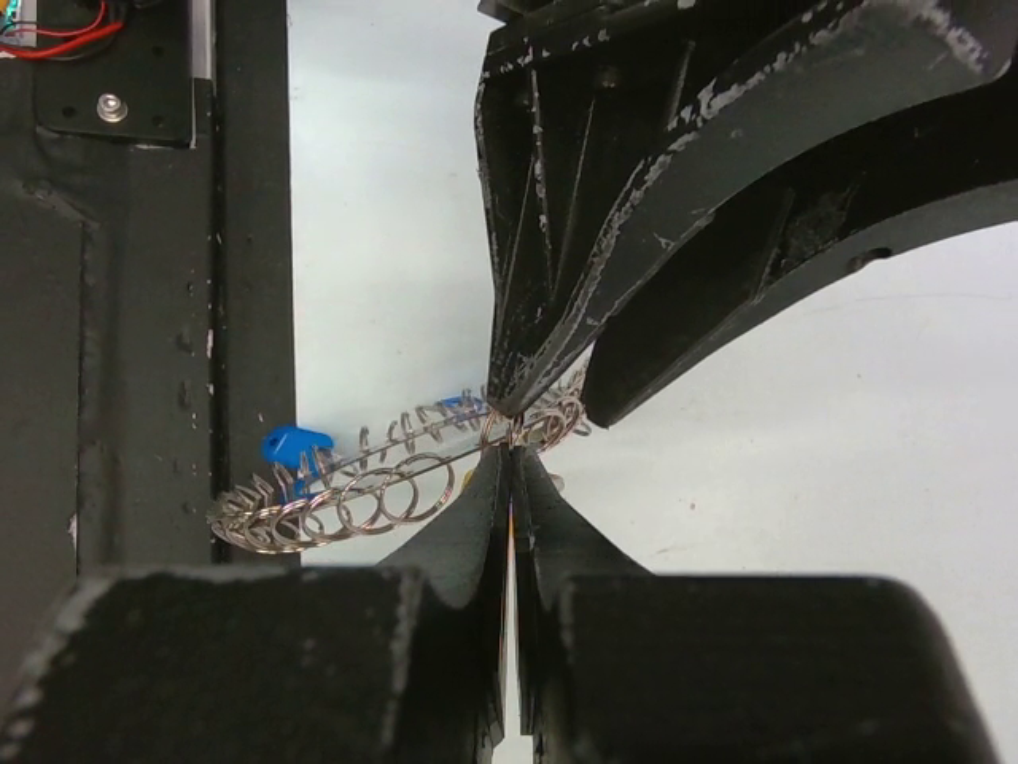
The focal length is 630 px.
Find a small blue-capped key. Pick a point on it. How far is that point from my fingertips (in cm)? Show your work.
Where the fingertips would meet: pixel (511, 457), depth: about 14.9 cm
Small blue-capped key: pixel (283, 444), depth: about 33.2 cm
Ahead = object depth - fingertip depth = 33.2 - 14.9 = 18.3 cm
Right of the fingertips: about -12.3 cm
Down from the fingertips: about 1.4 cm
Distance = sqrt(ahead^2 + right^2 + down^2) = sqrt(18.3^2 + (-12.3)^2 + 1.4^2) = 22.1 cm
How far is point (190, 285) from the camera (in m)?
0.329
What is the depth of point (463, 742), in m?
0.064
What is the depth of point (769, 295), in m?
0.130
